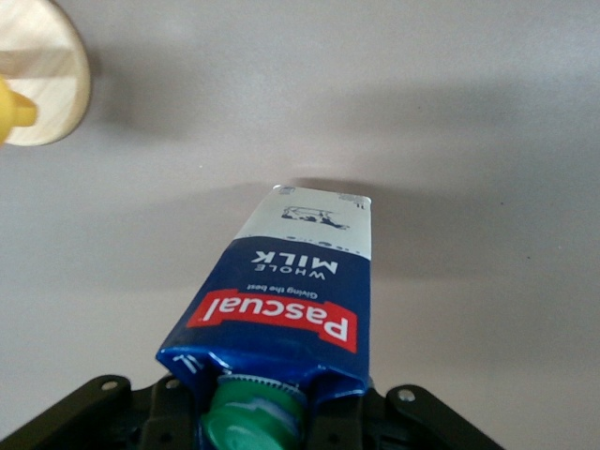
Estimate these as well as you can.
need distance the carton seen at x=292, y=290 to the spot at pixel x=364, y=27
(Unit: mm) A rough figure will do. Use a full sentence.
The segment joining the carton seen at x=292, y=290 and the spot at pixel x=364, y=27 has a length of 237 mm.

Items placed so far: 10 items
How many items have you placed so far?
10 items

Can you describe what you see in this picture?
A blue and white Pascual whole milk carton with a green cap is between the black gripper jaws above a plain greyish surface, with part of a round wooden object and something yellow in the top left corner.

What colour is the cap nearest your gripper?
Green

